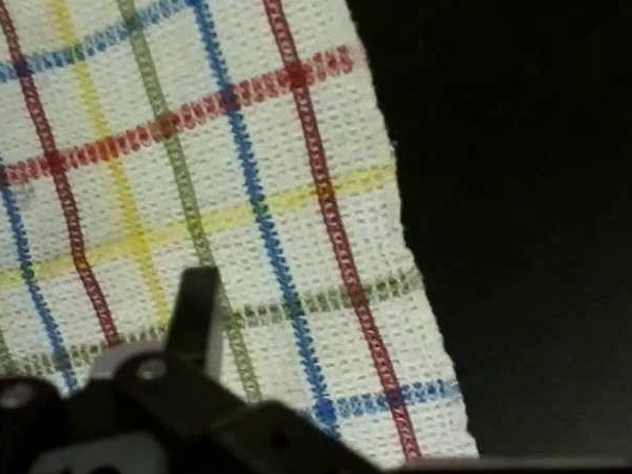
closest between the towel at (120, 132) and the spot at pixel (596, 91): The spot at pixel (596, 91).
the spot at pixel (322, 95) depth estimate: 30.2 cm.
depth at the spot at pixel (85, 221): 33.8 cm.
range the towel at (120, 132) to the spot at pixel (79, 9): 5.5 cm.
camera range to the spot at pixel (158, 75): 31.8 cm.
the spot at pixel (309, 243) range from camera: 31.3 cm.
